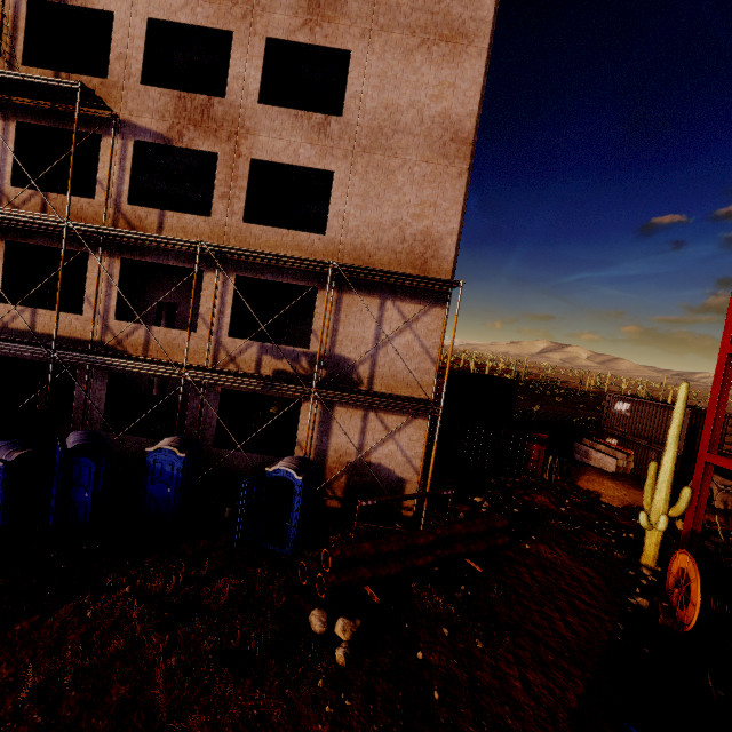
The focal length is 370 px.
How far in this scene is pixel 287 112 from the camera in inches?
491

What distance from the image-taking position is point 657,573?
12.0 meters

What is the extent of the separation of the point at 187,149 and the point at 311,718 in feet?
51.5

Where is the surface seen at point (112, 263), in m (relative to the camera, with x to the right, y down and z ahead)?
(-8.81, -3.56, 12.73)

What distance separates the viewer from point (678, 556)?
946cm

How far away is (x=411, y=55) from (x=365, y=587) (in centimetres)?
1641

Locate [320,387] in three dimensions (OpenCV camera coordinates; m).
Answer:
(-1.53, 0.72, 12.39)

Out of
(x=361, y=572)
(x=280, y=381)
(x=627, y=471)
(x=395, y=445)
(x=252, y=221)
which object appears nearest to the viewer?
(x=361, y=572)

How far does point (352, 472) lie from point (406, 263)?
7.69 metres

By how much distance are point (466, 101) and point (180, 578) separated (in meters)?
16.4

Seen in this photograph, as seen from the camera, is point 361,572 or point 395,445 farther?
point 395,445

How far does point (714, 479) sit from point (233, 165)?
2703cm

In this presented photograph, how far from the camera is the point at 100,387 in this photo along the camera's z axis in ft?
42.6

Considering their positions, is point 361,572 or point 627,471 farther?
point 627,471

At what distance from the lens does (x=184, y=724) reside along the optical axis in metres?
5.49

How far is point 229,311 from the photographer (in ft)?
42.2

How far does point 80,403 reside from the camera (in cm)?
1301

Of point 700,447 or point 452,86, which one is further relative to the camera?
point 700,447

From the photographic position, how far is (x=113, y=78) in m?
12.4

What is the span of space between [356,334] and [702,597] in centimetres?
1117

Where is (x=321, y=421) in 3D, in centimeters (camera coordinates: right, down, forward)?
(-158, 199, 1310)

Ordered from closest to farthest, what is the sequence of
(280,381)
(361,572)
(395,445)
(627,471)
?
(361,572)
(280,381)
(395,445)
(627,471)

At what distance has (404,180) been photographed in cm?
1262
